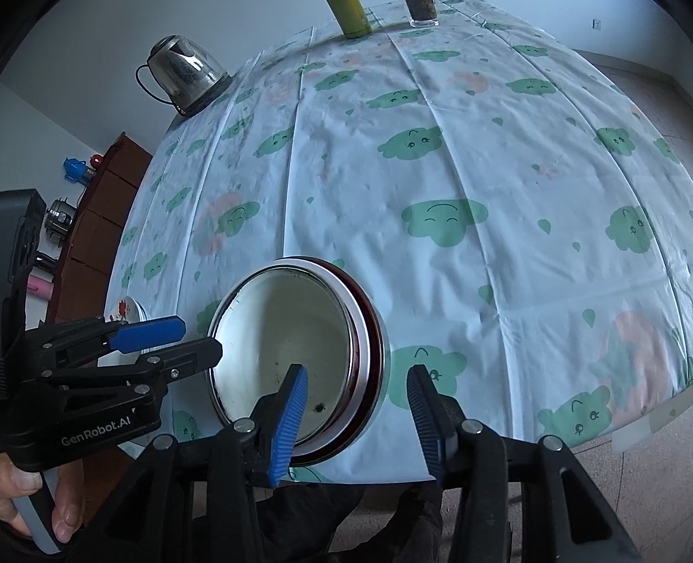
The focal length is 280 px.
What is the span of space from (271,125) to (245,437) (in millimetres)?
413

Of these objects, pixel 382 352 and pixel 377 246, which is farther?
pixel 377 246

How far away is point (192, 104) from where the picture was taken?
1.787ft

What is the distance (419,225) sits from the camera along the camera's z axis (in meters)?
0.22

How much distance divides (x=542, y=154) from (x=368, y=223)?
181 millimetres

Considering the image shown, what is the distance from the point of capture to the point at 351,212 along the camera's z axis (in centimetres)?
24.7

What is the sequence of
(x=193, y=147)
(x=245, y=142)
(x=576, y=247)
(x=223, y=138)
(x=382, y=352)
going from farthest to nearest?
1. (x=193, y=147)
2. (x=223, y=138)
3. (x=245, y=142)
4. (x=576, y=247)
5. (x=382, y=352)

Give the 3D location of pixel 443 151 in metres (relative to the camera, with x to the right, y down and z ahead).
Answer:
(0.090, -0.123, 0.235)

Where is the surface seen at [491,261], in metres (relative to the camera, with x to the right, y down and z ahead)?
(0.105, -0.016, 0.187)

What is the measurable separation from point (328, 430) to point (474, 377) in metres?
0.10

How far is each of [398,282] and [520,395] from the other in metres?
0.12

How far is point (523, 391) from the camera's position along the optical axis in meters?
0.15

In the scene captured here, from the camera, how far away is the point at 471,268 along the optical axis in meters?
0.19

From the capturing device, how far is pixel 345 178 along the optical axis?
26.6 cm

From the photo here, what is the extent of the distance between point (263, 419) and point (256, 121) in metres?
0.45

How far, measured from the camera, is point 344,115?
307 millimetres

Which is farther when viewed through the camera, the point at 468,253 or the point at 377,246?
the point at 377,246

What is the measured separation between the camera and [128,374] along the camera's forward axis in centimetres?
9.3

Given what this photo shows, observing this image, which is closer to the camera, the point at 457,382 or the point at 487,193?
the point at 457,382

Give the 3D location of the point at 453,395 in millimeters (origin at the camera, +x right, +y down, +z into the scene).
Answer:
(71, 75, 166)

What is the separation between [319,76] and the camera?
37.7 centimetres

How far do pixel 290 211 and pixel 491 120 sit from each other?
0.759ft

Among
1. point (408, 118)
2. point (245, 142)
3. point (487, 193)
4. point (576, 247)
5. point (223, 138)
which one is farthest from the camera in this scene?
point (223, 138)
